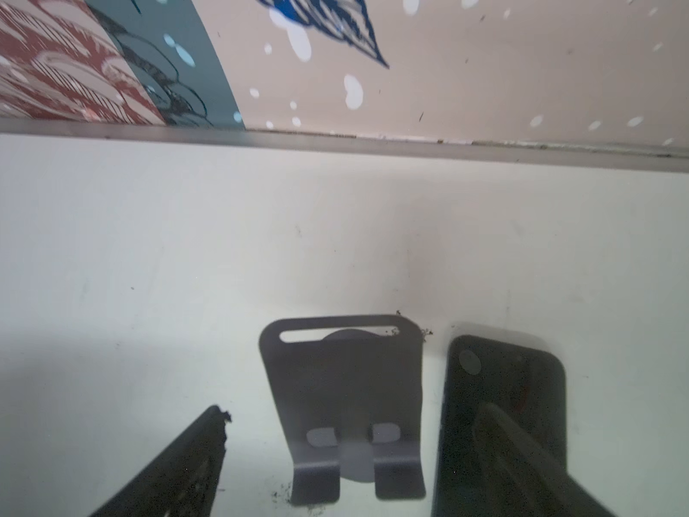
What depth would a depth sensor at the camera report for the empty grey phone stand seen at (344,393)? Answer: 11.6 centimeters
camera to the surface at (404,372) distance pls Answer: 10.9 centimeters
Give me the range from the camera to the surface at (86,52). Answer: 25.7 centimeters
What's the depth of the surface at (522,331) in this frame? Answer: 19.9 centimeters
